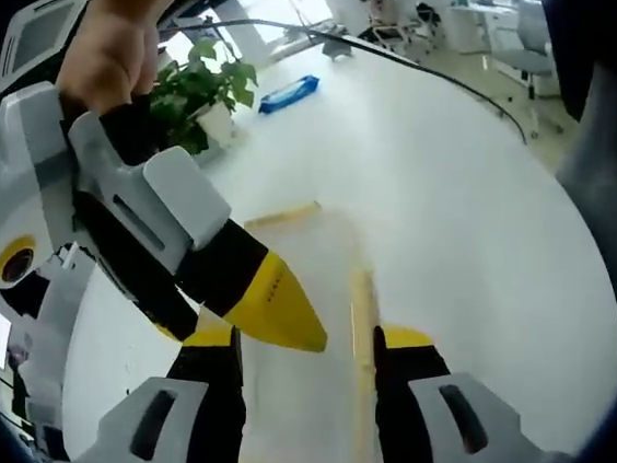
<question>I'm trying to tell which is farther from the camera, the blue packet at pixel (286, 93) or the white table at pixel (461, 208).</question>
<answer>blue packet</answer>
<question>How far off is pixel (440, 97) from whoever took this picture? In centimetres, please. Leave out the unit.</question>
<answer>29.7</answer>
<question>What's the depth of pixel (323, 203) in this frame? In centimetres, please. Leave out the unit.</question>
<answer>26.6</answer>
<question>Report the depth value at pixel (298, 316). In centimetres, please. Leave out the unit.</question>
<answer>8.5</answer>
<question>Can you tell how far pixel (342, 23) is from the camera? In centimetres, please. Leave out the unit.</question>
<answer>239.9</answer>
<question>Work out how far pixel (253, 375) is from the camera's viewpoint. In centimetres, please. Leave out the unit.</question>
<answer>17.4</answer>
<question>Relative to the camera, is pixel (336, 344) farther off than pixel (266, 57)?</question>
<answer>No</answer>
